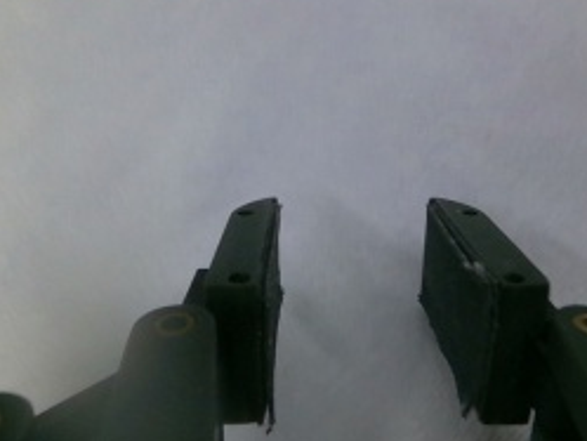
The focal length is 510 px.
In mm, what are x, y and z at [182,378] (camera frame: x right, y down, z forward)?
(-13, 18, 59)

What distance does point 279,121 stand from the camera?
0.15m

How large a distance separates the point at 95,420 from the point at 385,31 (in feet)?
0.45

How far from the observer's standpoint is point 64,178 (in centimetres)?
16.4

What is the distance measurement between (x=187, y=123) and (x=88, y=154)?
0.03m

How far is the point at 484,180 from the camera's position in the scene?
12.1 centimetres

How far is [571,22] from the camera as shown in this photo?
0.473 ft

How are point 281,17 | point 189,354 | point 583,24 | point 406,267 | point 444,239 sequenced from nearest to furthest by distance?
1. point 189,354
2. point 444,239
3. point 406,267
4. point 583,24
5. point 281,17

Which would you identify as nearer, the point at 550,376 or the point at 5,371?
the point at 550,376

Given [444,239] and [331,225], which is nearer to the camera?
[444,239]

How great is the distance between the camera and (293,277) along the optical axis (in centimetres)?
12.3

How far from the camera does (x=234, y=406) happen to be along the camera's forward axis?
0.08 metres

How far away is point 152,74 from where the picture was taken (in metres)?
0.17

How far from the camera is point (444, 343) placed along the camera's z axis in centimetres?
9.0

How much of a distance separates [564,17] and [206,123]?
0.365 feet

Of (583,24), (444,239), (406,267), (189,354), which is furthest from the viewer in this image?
(583,24)

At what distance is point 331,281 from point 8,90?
14.0 centimetres

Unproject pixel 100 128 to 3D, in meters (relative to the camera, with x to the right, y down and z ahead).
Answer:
(-0.063, -0.030, 0.169)

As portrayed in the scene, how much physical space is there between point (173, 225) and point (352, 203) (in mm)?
50

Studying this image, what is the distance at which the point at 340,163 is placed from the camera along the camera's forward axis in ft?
0.45

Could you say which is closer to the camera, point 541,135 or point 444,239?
point 444,239

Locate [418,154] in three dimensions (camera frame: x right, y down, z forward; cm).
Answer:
(3.3, -1.7, 13.4)
